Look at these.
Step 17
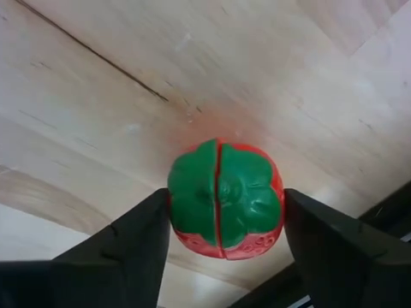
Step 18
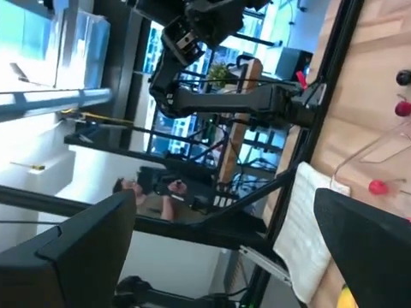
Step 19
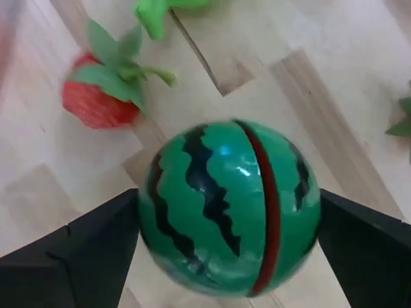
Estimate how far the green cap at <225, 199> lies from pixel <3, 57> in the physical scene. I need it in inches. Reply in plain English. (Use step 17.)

About 3.3 inches, straight-line.

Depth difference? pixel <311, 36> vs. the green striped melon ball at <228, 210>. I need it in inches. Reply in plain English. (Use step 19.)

Pixel <311, 36> sits 2.0 inches further back.

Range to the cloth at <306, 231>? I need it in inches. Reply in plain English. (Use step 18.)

23.1 inches or so.

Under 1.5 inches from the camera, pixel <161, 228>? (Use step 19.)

no

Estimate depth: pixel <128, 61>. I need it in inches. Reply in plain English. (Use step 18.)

Approximately 162.1 inches.

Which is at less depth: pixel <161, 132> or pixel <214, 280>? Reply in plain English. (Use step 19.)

Pixel <214, 280> is closest.

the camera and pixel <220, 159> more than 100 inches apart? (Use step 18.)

no

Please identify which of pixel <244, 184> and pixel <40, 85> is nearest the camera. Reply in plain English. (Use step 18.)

Going with pixel <244, 184>.

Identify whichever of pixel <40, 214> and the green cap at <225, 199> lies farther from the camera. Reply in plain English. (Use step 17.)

I'd go with pixel <40, 214>.

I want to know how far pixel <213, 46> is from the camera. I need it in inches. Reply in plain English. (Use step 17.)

Its depth is about 3.6 inches.

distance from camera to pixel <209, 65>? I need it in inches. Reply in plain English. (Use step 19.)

It's about 5.1 inches away.

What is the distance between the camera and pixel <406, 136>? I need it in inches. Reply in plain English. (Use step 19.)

Depth: 4.9 inches.

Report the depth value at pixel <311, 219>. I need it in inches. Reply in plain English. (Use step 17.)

That's 3.3 inches.

